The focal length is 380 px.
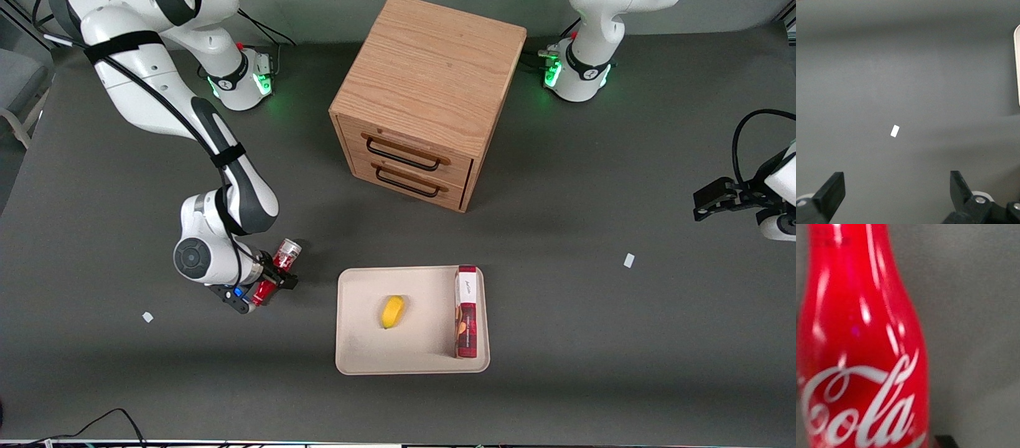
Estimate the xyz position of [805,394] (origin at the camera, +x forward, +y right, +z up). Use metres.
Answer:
(0.139, -0.038, -0.022)

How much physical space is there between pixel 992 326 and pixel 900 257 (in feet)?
0.17

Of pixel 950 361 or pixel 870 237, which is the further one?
pixel 950 361

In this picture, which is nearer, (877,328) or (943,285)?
(877,328)

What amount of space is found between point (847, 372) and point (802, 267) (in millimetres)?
49

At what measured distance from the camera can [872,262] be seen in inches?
5.01

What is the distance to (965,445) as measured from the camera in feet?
0.66

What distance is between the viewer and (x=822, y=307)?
12.8 cm

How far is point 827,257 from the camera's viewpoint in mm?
125

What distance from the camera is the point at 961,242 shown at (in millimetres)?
158

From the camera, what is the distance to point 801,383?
140 mm

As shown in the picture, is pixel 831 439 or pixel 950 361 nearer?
pixel 831 439

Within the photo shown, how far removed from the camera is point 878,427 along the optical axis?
0.14 meters

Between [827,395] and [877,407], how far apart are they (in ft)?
0.06

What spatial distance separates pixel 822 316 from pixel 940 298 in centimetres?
5.8

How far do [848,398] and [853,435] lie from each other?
0.049 ft

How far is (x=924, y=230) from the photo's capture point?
15.3cm

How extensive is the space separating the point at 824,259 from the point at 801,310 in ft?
0.08

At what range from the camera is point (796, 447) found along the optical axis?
0.18 m

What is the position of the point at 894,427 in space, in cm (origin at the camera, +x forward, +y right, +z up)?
(13.9, -0.5, -3.3)

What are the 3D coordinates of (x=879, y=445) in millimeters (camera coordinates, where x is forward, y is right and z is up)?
(139, -11, -39)
